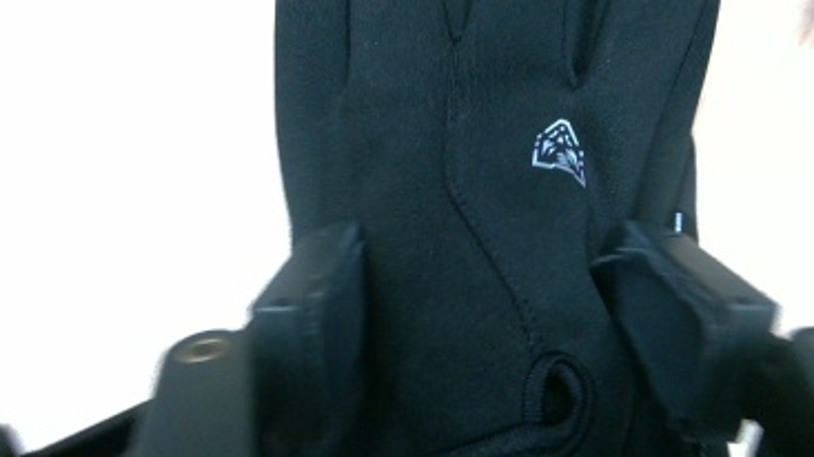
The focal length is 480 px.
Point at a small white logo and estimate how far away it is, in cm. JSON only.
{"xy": [555, 151], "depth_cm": 10.0}
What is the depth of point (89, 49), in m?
0.130
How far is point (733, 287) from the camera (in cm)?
7.4
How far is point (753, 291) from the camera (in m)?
0.073
